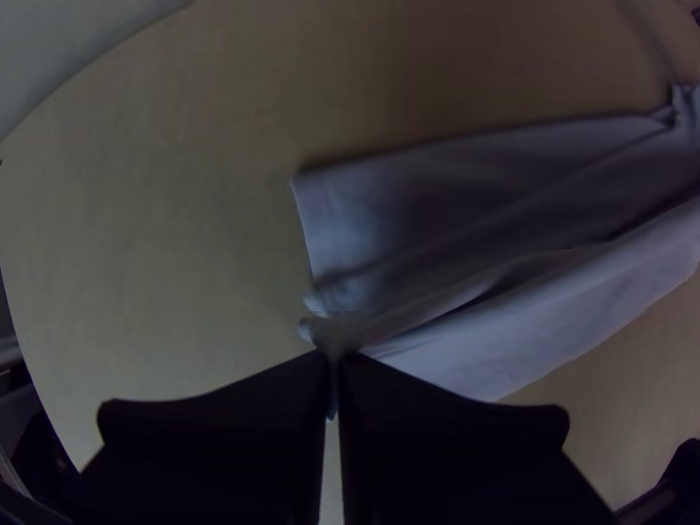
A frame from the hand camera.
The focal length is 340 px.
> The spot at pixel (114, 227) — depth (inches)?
8.1 inches
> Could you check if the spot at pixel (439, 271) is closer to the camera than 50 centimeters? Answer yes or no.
yes
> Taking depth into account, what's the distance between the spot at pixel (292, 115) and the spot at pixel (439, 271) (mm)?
143 millimeters
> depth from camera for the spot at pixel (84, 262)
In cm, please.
20.4 centimeters
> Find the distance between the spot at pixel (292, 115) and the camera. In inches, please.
8.3 inches
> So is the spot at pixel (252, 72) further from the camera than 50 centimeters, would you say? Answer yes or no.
no
